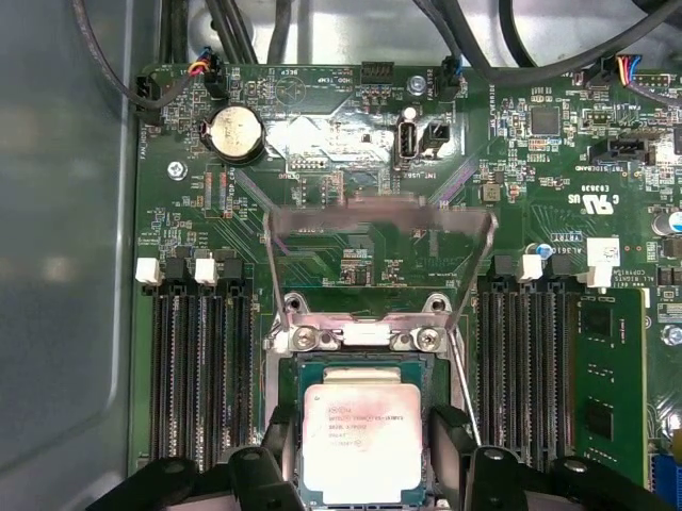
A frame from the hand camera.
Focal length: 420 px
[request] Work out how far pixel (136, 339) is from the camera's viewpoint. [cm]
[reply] Approx. 16.1cm
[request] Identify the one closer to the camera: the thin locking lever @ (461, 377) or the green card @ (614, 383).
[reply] The green card
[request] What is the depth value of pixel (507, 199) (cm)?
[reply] Approx. 16.7cm
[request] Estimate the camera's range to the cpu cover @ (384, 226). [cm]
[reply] Approx. 16.6cm
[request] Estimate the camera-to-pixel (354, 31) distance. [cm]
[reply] Approx. 18.4cm
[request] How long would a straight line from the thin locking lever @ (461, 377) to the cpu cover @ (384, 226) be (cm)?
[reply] Approx. 6.5cm
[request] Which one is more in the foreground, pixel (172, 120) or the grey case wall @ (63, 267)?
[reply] The grey case wall @ (63, 267)
